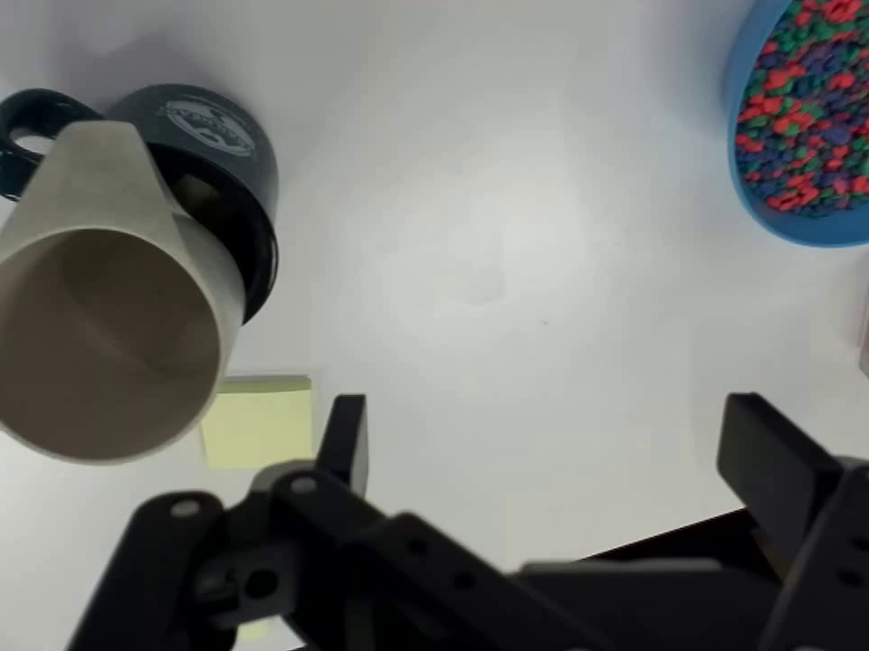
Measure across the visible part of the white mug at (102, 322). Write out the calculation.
True span ≈ 9.5 cm
Edge pixels: (30, 446), (174, 200)
Apparent span = √((174 - 30)² + (446 - 200)²) = 285 px
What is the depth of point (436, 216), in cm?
40.7
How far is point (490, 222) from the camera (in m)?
0.414
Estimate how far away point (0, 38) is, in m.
0.316
